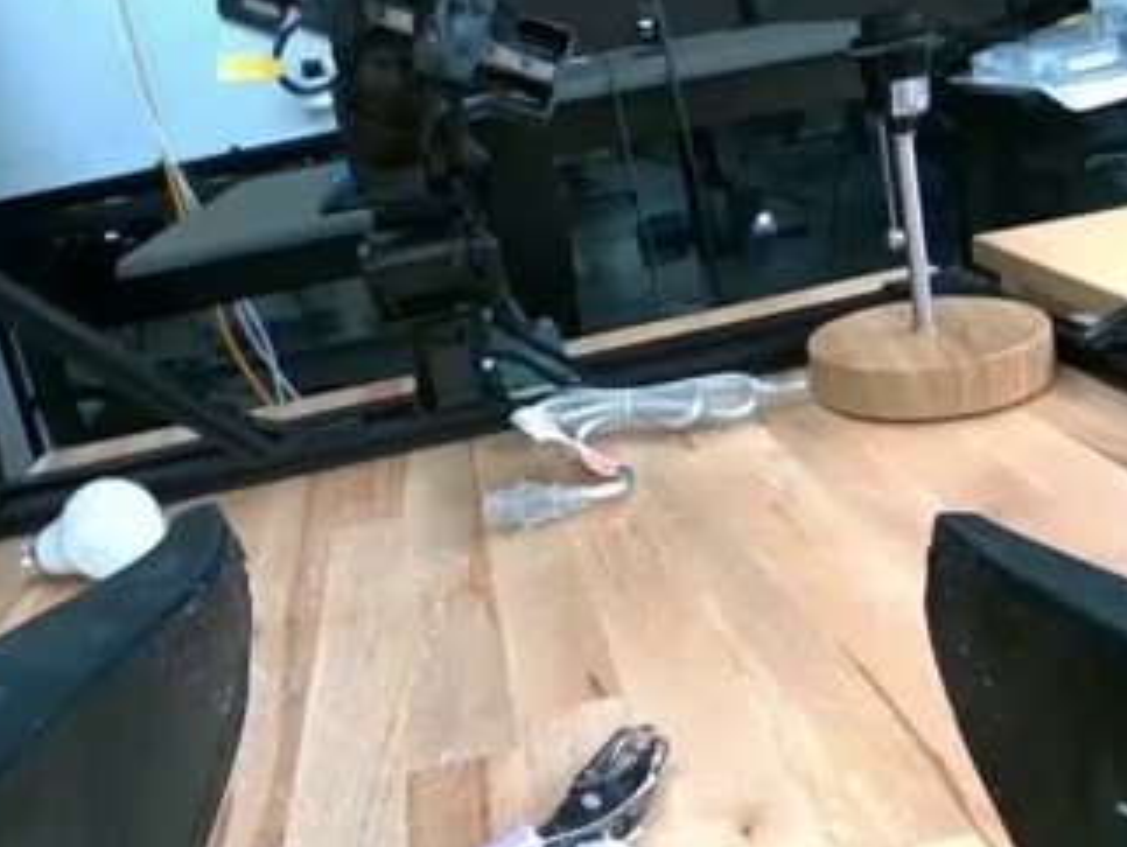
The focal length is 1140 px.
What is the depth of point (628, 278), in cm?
119.4
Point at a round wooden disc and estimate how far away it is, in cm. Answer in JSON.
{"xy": [894, 376], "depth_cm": 64.6}
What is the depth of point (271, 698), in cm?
49.4
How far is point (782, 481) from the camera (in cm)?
60.2
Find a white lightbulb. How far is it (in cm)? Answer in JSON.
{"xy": [106, 526], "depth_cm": 64.3}
